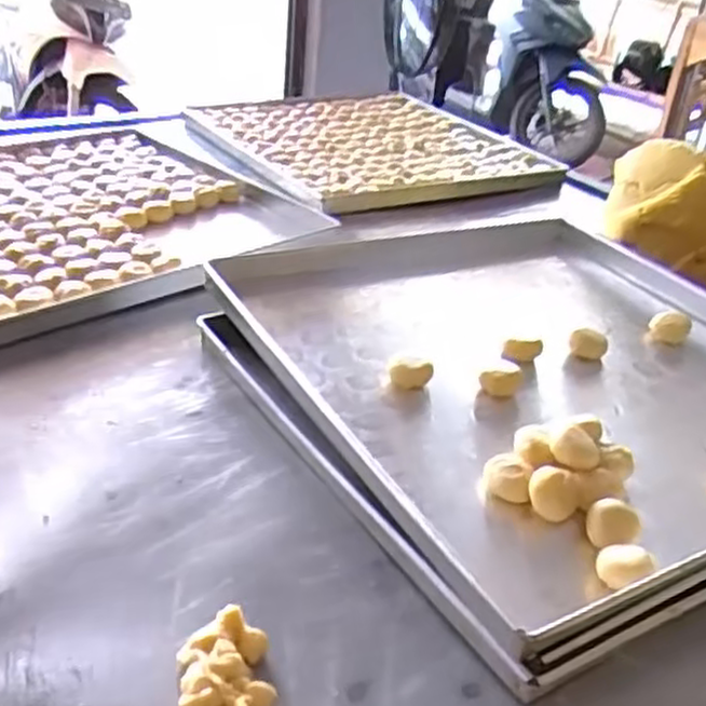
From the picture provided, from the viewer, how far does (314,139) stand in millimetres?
1409

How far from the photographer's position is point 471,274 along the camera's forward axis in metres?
0.963

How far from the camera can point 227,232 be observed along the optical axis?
1.063 meters

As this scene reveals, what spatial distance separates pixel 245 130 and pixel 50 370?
0.815 metres

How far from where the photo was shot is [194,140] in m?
1.367

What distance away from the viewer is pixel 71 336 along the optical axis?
0.822 metres

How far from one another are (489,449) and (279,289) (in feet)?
0.972

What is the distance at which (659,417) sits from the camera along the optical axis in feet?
2.390

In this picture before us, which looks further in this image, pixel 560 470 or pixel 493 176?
pixel 493 176

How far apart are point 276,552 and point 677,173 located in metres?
0.727

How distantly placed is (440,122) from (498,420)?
987mm

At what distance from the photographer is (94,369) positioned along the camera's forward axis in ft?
2.568

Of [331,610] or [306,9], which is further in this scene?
[306,9]

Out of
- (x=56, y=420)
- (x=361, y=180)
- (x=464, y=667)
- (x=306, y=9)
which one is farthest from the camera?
(x=306, y=9)

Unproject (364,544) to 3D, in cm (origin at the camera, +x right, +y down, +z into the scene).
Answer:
(0.8, 14.3, 59.8)

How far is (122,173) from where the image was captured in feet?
3.901

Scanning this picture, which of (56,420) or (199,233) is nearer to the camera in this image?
(56,420)

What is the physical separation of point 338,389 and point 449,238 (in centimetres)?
33.5

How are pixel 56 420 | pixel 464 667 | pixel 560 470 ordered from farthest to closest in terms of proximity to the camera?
1. pixel 56 420
2. pixel 560 470
3. pixel 464 667

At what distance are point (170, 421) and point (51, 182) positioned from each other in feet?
1.873

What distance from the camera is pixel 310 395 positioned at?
2.170ft

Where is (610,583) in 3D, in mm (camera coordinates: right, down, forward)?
(171, 153, 532)

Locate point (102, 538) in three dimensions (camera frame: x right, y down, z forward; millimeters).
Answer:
(-183, 135, 587)
